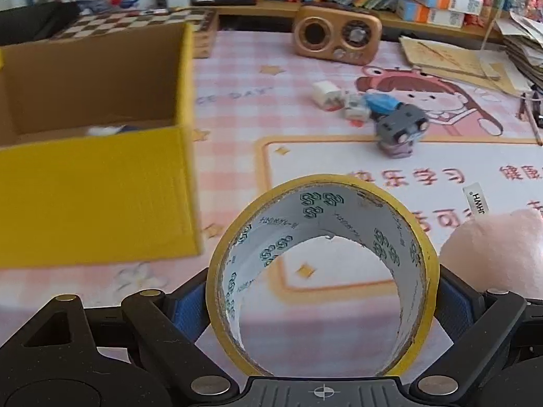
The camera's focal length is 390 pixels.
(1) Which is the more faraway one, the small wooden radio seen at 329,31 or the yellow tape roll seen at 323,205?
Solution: The small wooden radio
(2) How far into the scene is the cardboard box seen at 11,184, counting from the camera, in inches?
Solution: 7.5 inches
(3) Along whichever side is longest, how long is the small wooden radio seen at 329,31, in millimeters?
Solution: 138 millimeters
